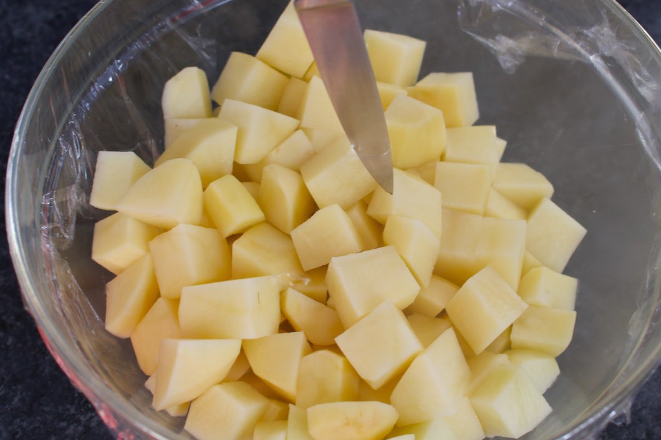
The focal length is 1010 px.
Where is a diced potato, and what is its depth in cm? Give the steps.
Position in the image: (231, 309)
Edges: (179, 314), (280, 303)
Size in pixels = √((280 − 179)² + (314 − 303)²) = 102 px
Actual size ≈ 3.6 cm
Distance = focal length × actual size ÷ size in pixels = 1010 × 3.6 ÷ 102 = 35.6 cm
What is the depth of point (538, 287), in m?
0.393
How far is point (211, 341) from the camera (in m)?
0.350
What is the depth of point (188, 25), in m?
0.436
